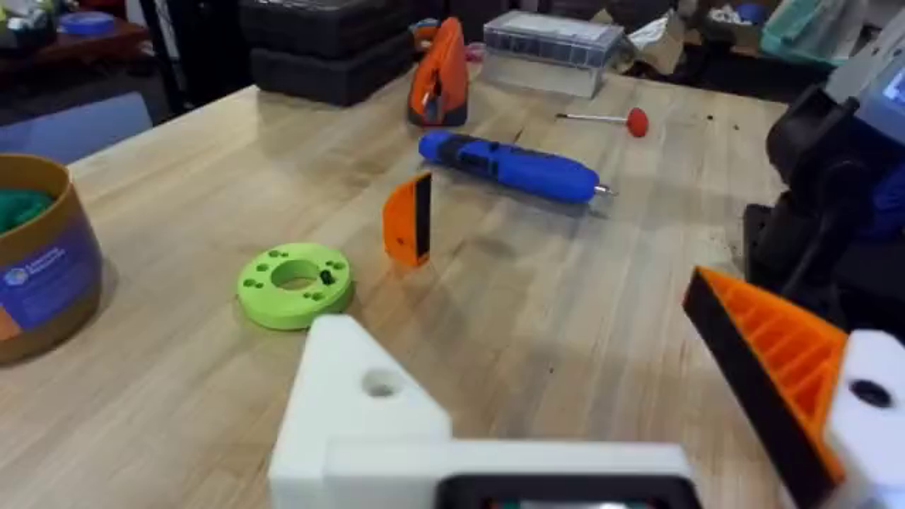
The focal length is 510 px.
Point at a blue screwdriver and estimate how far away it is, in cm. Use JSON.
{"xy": [516, 167], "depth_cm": 54.2}
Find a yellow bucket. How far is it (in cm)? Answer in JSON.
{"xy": [34, 255], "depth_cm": 32.4}
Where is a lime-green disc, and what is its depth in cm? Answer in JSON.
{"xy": [294, 284], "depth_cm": 42.4}
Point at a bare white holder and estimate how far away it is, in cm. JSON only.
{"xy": [359, 410], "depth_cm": 12.3}
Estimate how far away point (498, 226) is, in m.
0.512
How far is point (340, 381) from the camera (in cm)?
13.0
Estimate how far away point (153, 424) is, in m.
0.319
